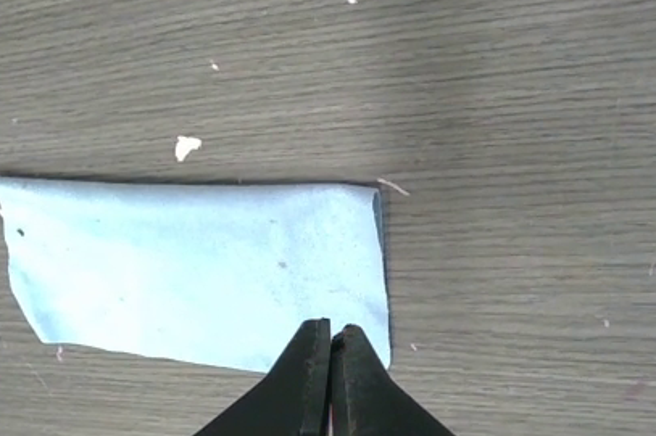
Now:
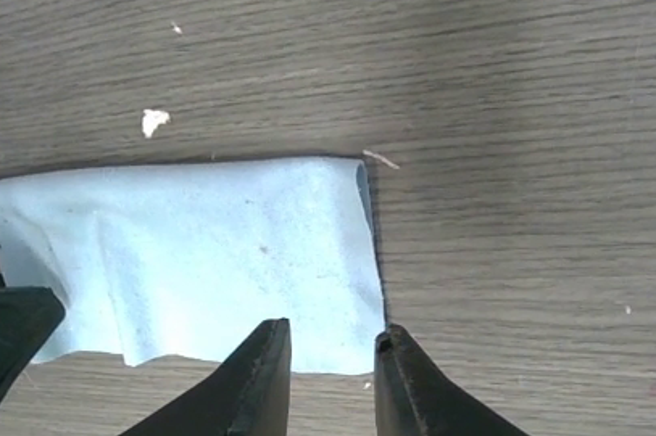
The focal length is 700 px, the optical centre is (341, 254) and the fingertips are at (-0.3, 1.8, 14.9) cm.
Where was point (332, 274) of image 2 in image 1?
[343, 289]
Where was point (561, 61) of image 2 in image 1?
[553, 107]
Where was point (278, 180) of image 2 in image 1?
[300, 203]
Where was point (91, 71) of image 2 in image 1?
[131, 100]
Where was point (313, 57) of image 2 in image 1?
[337, 95]
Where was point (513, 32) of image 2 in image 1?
[513, 81]
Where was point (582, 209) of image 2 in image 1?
[568, 234]
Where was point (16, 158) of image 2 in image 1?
[51, 176]
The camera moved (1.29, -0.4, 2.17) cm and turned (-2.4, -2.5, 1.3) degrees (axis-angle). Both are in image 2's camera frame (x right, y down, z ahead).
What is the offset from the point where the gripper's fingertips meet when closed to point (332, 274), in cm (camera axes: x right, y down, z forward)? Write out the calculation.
Same point in image 1: (343, 289)
Lens distortion: small
Without the rotation = (343, 289) rotated by (2.4, 2.5, -1.3) degrees = (374, 259)
Shift in x = 374 - 332 = 42 px
Pixels from centre = 374 - 341 = 33 px
Depth = (focal length * move right - pixels from centre * move ahead) / shift = (700 * 1.29 - 33 * 2.17) / 42 = (903 - 71.61) / 42 = 831.39 / 42 = 19.8 cm
Right of the camera = (x - centre x) * depth / focal length = (332 - 341) * 19.8 / 700 = -0.3 cm
Down from the camera = (y - centre y) * depth / focal length = (274 - 254) * 19.8 / 700 = 0.6 cm
Offset = (right, down, depth) - fingertips = (-0.3, 0.6, 19.8) - (-0.3, 1.8, 14.9) = (0.0, -1.2, 4.9) cm
Between the fingers? no
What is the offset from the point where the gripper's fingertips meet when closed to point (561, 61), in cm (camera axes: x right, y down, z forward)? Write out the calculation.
Same point in image 1: (553, 107)
Lens distortion: small
Without the rotation = (553, 107) rotated by (2.4, 2.5, -1.3) degrees = (585, 68)
Shift in x = 585 - 561 = 24 px
Pixels from centre = 585 - 341 = 244 px
Depth = (focal length * move right - pixels from centre * move ahead) / shift = (700 * 1.29 - 244 * 2.17) / 24 = (903 - 529.48) / 24 = 373.52 / 24 = 15.6 cm
Right of the camera = (x - centre x) * depth / focal length = (561 - 341) * 15.6 / 700 = 4.9 cm
Down from the camera = (y - centre y) * depth / focal length = (61 - 254) * 15.6 / 700 = -4.3 cm
Offset = (right, down, depth) - fingertips = (4.9, -4.3, 15.6) - (-0.3, 1.8, 14.9) = (5.2, -6.1, 0.7) cm
Between the fingers? no
